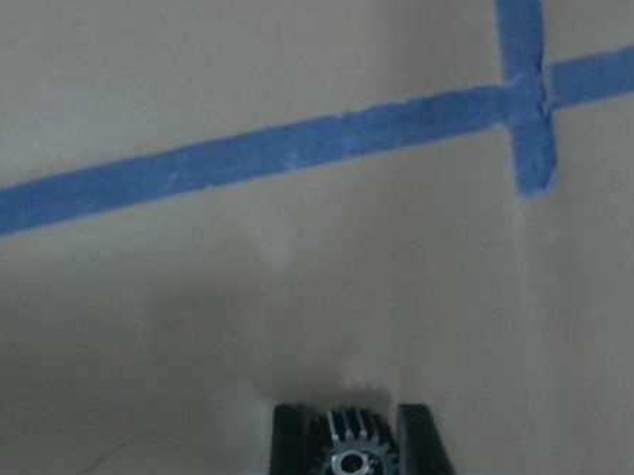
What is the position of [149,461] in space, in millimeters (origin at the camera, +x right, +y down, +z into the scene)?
(-40, 53, 159)

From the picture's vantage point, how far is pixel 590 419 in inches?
6.68

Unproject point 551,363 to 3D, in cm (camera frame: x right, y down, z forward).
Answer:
(5.6, 3.0, 16.4)

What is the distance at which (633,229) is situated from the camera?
6.14 inches

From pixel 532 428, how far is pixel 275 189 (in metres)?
0.09

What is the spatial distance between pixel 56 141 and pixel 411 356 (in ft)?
0.30

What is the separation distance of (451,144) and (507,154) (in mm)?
13

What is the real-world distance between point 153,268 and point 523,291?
0.09 m

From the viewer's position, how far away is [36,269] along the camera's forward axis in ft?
0.47

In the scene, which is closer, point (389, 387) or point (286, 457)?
point (286, 457)

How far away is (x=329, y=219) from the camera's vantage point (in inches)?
5.77

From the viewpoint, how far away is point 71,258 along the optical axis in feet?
0.47

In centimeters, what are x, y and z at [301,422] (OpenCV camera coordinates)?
(-0.3, 4.2, 15.3)

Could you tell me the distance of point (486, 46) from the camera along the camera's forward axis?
139 millimetres

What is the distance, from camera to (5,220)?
0.14 m

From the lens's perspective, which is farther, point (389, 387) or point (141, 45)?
point (389, 387)

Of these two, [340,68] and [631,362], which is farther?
[631,362]

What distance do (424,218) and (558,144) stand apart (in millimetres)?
33

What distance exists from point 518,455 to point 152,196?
0.360 ft

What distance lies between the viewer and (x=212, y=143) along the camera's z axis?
139 mm

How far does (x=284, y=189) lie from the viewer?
0.470 feet
